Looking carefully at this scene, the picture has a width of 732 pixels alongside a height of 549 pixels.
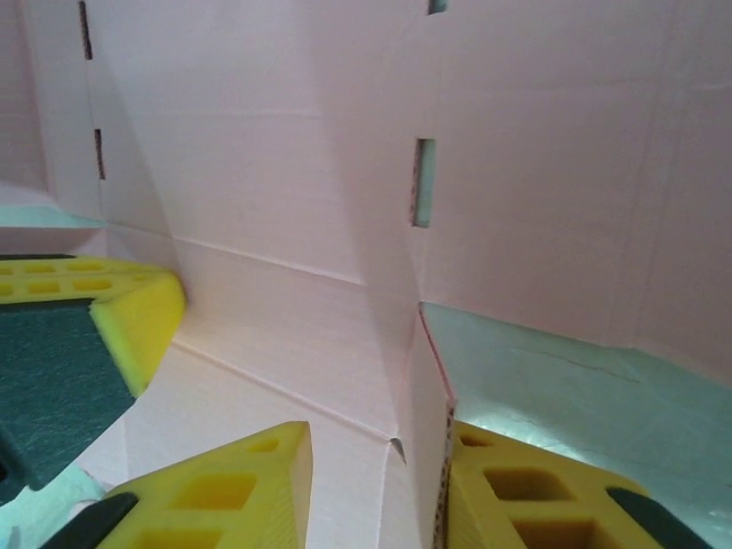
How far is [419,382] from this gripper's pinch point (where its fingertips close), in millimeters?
21

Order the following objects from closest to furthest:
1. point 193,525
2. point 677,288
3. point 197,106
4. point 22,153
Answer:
point 193,525 < point 677,288 < point 197,106 < point 22,153

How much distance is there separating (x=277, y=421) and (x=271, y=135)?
0.091 meters

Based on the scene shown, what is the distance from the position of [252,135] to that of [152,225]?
65mm

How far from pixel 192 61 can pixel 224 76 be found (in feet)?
0.054

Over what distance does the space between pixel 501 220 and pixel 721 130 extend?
3.9cm

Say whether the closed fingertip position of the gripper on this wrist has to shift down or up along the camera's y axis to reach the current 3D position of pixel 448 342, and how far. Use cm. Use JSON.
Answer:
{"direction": "up", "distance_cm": 1.9}

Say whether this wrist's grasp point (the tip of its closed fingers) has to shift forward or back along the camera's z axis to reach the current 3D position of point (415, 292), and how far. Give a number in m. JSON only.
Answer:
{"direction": "forward", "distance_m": 0.019}

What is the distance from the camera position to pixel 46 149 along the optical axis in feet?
0.692

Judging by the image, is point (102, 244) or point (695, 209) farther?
point (102, 244)

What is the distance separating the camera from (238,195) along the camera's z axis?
0.464ft

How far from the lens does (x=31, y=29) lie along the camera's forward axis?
0.651 ft

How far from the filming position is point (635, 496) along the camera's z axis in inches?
2.38

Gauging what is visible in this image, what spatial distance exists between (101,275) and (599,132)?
0.145 meters

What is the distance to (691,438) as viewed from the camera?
8.4cm

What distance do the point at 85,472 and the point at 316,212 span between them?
22.7 centimetres

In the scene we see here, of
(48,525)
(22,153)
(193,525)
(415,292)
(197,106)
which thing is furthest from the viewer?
(48,525)

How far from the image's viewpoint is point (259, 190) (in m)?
0.136

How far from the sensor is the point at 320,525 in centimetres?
14.6

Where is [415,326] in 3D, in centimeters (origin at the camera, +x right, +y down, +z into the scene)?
(1.4, 1.3, 11.2)

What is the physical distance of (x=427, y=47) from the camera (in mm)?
99

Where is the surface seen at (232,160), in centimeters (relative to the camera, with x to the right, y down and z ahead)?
(-4.0, -3.6, 14.0)

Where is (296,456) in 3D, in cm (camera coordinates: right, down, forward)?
(-1.1, 3.1, 7.7)

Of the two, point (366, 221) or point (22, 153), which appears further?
point (22, 153)

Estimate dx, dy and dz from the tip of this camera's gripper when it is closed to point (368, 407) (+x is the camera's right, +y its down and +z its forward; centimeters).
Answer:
(0.1, 0.2, 3.3)

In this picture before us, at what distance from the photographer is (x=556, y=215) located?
9.0 cm
